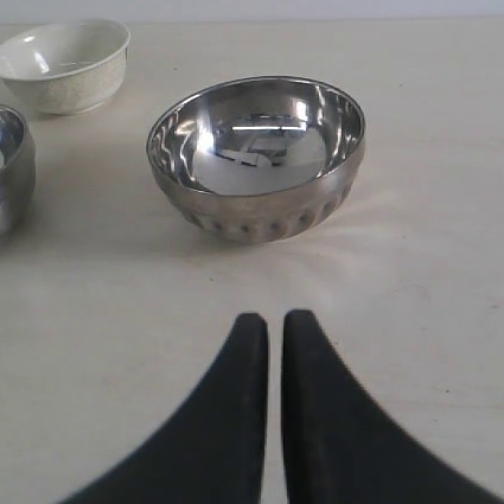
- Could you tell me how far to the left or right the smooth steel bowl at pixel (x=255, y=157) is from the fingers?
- left by 1 cm
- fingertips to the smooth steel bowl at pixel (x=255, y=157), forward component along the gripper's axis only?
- 27 cm
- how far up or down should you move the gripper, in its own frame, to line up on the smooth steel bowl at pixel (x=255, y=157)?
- down by 4 cm
